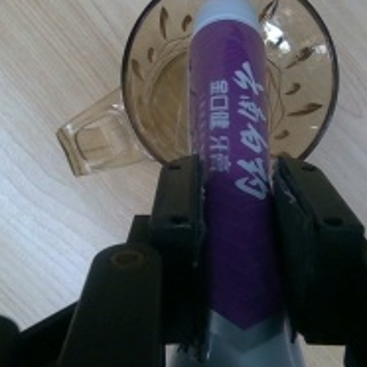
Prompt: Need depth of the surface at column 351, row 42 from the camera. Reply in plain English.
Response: Maybe 248 mm.

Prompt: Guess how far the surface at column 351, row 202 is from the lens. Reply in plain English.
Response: Looks like 257 mm.

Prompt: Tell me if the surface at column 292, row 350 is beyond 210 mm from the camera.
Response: no

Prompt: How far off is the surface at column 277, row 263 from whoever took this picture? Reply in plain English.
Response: It's 92 mm away.

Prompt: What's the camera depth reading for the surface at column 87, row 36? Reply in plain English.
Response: About 244 mm.

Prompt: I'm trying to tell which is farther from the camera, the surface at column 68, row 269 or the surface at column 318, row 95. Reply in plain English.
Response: That would be the surface at column 68, row 269.

